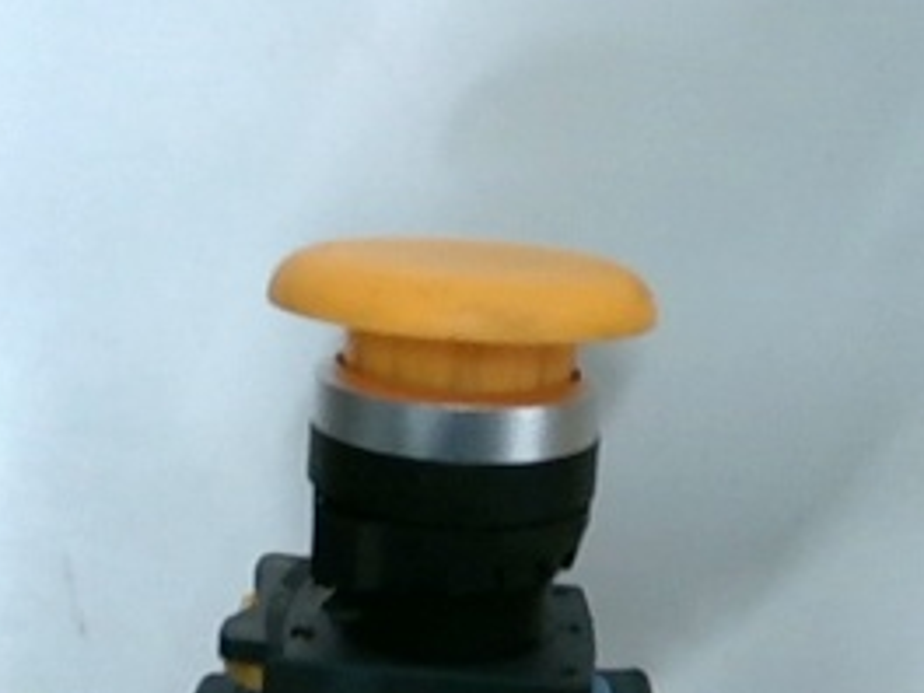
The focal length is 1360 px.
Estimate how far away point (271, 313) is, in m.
0.191
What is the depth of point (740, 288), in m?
0.189
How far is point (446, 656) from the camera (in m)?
0.134
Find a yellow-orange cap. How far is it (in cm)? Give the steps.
Position in the image: (453, 320)
Endpoints: (323, 320), (656, 320)
Size in pixels = 656 - 323 = 333 px
True size ≈ 3.4 cm
Distance = focal length × true size / size in pixels = 1360 × 3.4 / 333 = 13.9 cm
